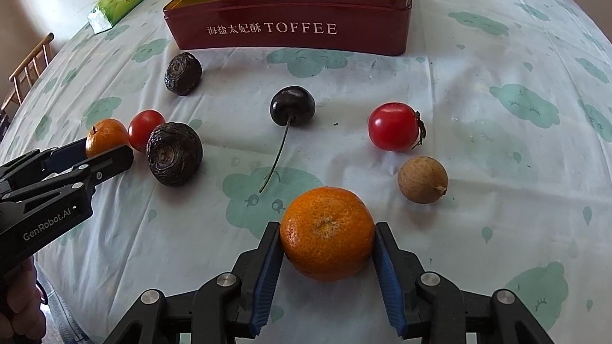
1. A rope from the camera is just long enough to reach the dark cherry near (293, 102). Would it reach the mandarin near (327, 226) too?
Yes.
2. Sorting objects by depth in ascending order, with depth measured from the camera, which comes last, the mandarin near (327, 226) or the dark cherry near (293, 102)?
The dark cherry.
